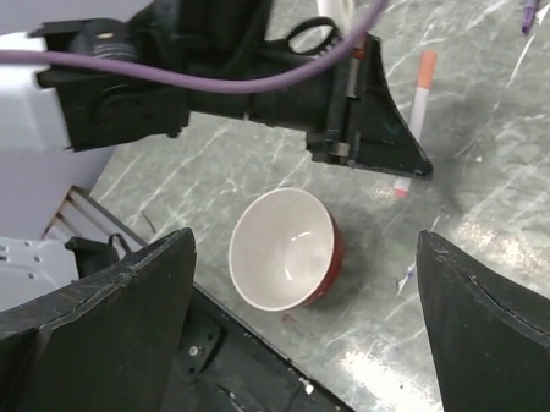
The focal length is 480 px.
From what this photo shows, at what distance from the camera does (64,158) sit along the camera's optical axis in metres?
0.749

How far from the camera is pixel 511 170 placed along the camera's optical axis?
41.1 centimetres

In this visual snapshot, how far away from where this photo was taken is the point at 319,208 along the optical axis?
0.447 metres

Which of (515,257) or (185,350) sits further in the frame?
(185,350)

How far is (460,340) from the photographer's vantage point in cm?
10.3

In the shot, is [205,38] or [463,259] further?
[205,38]

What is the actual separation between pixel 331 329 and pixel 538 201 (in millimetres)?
222

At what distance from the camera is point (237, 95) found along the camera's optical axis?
33.3cm

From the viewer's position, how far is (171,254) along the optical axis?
5.29 inches

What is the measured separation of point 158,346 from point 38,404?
2.00 inches

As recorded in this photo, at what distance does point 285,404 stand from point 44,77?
1.150 ft

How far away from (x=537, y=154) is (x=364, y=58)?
0.616 feet

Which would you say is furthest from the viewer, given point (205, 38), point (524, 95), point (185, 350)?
point (185, 350)

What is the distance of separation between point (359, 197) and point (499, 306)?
0.410 m

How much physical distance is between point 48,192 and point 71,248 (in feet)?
0.960

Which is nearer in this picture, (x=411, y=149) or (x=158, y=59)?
(x=158, y=59)

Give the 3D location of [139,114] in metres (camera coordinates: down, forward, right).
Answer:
(-0.058, 0.308, -0.084)

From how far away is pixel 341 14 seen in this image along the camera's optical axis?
32.9 cm

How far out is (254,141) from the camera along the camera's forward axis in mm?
597

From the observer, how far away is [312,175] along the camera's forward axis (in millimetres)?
532

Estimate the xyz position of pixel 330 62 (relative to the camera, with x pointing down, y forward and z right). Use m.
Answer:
(-0.095, 0.314, 0.037)

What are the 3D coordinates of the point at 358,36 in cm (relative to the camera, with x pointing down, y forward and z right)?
(-11.3, 31.1, 5.6)

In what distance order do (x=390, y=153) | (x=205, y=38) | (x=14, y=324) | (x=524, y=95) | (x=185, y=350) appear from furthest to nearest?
(x=185, y=350), (x=524, y=95), (x=390, y=153), (x=205, y=38), (x=14, y=324)
